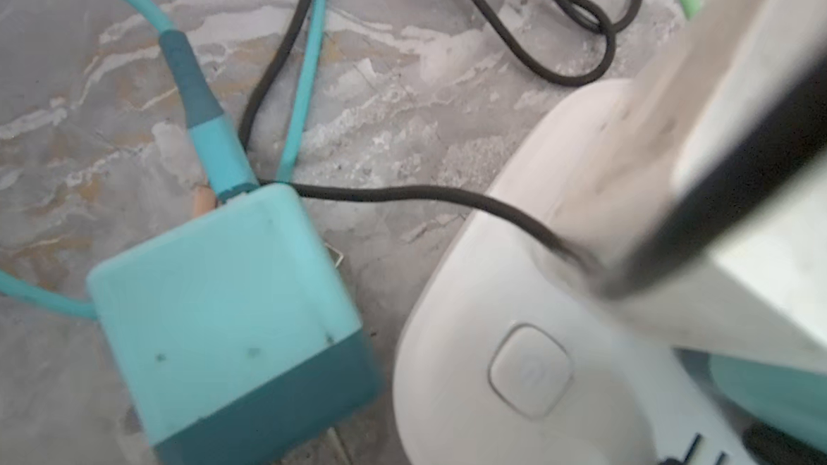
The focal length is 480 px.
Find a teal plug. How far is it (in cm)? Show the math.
Location: (229, 317)
Opposite edges: (179, 226), (289, 449)
Span in pixels = √((289 − 179)² + (449 − 226)²) = 249 px
Physical span ≈ 4.4 cm
Depth = focal length × physical span / span in pixels = 480 × 4.4 / 249 = 8.5 cm
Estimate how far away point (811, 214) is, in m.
0.046
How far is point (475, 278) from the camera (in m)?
0.098
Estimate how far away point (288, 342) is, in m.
0.088
